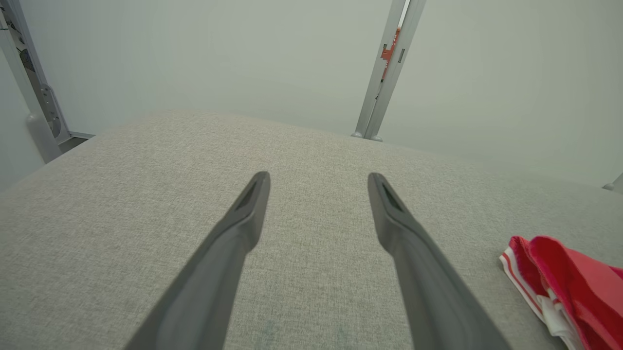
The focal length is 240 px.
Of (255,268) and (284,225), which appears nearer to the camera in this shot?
(255,268)

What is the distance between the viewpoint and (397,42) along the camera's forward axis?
24.21 inches

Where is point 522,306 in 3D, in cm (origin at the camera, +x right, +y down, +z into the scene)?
(18.1, 12.2, 19.4)

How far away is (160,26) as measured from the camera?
24.23 inches

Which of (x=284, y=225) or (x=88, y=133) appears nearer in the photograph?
(x=284, y=225)

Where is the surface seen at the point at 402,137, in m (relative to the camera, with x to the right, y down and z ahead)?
(0.290, -0.093, 0.767)

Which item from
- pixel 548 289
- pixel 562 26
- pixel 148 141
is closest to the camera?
pixel 548 289

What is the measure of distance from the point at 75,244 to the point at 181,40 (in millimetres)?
633

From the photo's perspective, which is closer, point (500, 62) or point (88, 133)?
point (500, 62)

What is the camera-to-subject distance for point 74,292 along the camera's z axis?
0.501ft

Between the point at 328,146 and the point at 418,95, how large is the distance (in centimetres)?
46.0

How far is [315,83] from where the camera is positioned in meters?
0.683

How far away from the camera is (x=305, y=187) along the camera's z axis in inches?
10.89

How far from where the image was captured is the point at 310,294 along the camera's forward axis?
17.9cm

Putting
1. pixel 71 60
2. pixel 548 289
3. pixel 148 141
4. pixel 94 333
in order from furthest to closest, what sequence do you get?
pixel 71 60
pixel 148 141
pixel 548 289
pixel 94 333

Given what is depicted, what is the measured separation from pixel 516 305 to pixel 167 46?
86.2cm

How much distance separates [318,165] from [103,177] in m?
0.246

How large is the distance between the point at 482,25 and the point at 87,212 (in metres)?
0.841

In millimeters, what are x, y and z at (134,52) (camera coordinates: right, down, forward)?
(-511, -326, 653)

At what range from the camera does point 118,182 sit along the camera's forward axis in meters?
0.244

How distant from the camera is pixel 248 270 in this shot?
18.6cm

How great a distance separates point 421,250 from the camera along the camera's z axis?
0.067 metres

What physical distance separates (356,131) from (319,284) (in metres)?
0.625
